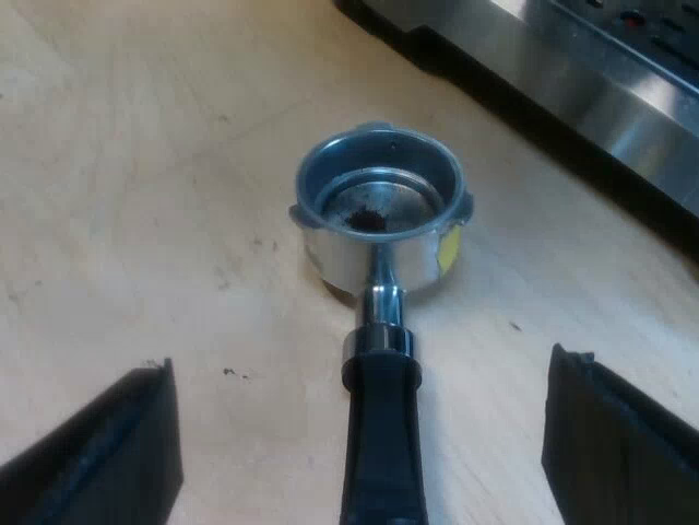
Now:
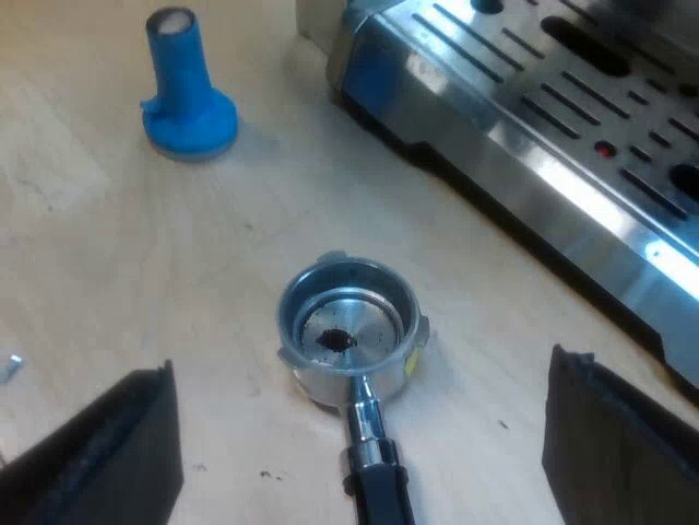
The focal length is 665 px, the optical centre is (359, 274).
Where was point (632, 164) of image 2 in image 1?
[666, 35]
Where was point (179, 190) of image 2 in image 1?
[148, 82]
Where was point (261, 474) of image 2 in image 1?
[225, 371]
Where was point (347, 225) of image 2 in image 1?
[338, 121]
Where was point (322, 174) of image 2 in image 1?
[311, 71]
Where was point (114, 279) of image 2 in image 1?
[66, 167]
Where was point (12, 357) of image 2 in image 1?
out of view
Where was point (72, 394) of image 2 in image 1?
[8, 283]
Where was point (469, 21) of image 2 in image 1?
out of view
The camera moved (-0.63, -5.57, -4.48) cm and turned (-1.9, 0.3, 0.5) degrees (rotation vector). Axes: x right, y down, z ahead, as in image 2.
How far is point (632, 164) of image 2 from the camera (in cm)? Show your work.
In image 1: (666, 35)
Lens distortion: small
Without the rotation = (666, 35) rotated by (1.9, -0.3, -0.5) degrees = (663, 8)
Shift in y = 8 - 164 = -156 px
Pixels from centre = 8 - 274 = -266 px
Depth = (focal length * move down - pixels from centre * move ahead) / shift = (665 * (-5.57) - (-266) * (-4.48)) / (-156) = (-3704.05 - 1191.68) / (-156) = -4895.73 / (-156) = 31.4 cm
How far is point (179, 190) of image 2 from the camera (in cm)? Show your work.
In image 1: (148, 82)
Lens distortion: small
Without the rotation = (148, 82) rotated by (1.9, -0.3, -0.5) degrees = (140, 59)
Shift in y = 59 - 190 = -131 px
Pixels from centre = 59 - 274 = -215 px
Depth = (focal length * move down - pixels from centre * move ahead) / shift = (665 * (-5.57) - (-215) * (-4.48)) / (-131) = (-3704.05 - 963.2) / (-131) = -4667.25 / (-131) = 35.6 cm
